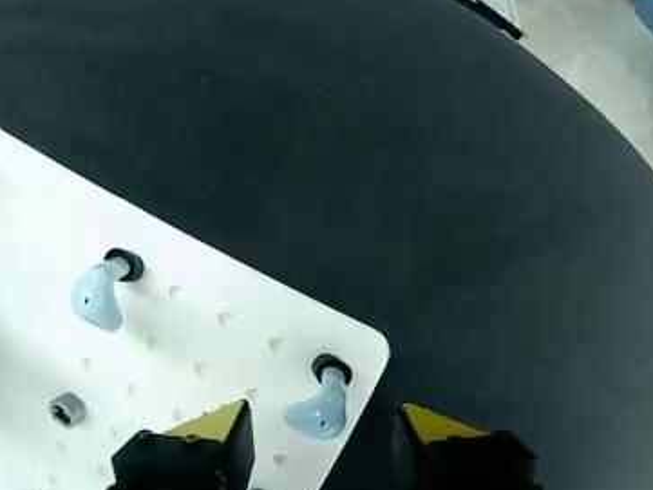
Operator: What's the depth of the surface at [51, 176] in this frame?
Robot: ~4.7 in
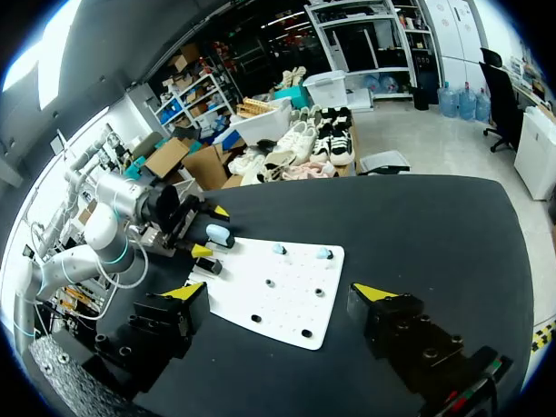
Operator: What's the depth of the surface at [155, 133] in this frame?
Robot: ~121.7 in
